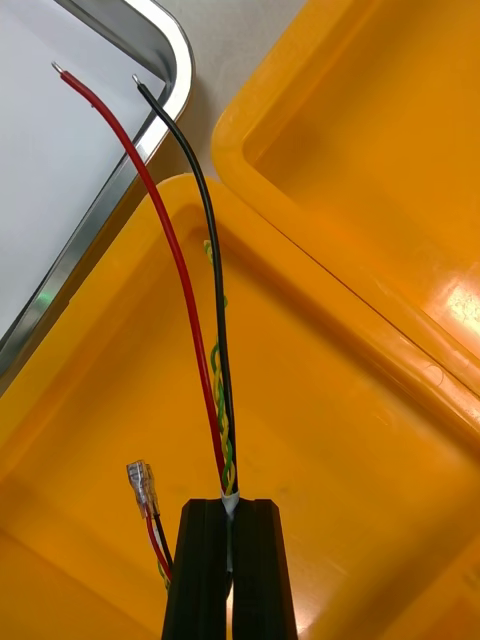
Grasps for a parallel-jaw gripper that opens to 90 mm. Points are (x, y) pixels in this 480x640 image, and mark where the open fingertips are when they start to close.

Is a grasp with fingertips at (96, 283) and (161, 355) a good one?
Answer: No

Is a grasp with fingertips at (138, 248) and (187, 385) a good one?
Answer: No

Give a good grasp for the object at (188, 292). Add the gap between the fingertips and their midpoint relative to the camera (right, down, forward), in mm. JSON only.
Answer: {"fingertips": [[190, 236], [193, 371]], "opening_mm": 81, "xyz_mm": [-24, -8, 239]}

